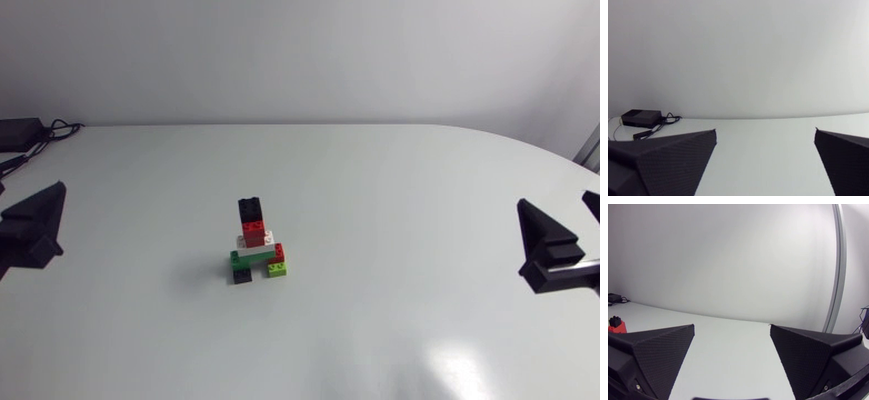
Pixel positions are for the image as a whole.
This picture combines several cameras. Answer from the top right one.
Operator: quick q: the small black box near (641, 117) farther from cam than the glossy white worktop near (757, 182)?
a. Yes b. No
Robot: a
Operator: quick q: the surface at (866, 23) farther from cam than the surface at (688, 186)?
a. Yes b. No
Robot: a
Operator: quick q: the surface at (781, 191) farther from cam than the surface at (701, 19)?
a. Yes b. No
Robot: b
